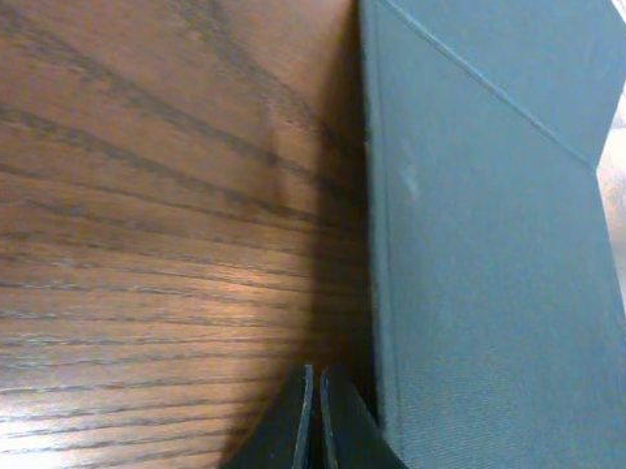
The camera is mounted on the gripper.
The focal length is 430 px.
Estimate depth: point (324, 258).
Roughly 14.5 cm from the viewpoint.
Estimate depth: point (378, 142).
Roughly 11.5 cm from the viewpoint.
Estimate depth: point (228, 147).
Roughly 11.6 cm from the viewpoint.
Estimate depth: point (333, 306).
Roughly 15.2 cm from the viewpoint.
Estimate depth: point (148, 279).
Roughly 11.1 cm from the viewpoint.
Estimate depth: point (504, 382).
Roughly 13.1 cm from the viewpoint.
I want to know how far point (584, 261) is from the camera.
It's about 19.8 cm away.
